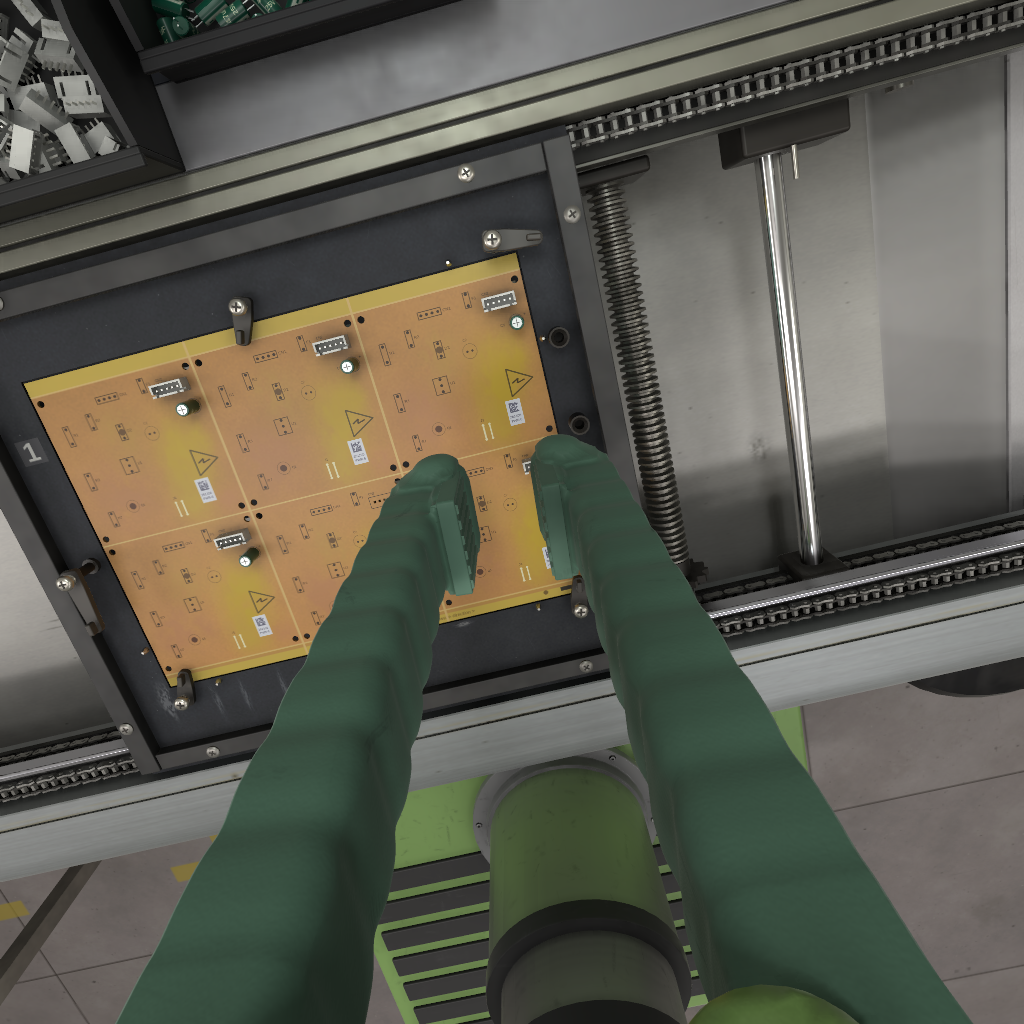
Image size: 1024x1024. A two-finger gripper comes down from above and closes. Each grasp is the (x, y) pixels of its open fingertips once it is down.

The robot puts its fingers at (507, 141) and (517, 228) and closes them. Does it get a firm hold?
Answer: No

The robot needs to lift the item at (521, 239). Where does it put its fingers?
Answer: [[509, 202], [512, 280]]

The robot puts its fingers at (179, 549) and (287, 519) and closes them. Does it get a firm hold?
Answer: Yes

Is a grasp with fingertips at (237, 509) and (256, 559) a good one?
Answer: No

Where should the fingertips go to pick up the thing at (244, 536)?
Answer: [[178, 553], [290, 520]]

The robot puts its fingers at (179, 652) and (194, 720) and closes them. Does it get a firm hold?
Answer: No

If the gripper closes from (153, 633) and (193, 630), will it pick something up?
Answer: No

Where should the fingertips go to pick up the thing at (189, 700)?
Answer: [[159, 687], [214, 687]]

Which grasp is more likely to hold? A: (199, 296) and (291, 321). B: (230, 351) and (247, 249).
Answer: A

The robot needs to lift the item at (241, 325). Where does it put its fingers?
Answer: [[217, 317], [269, 324]]

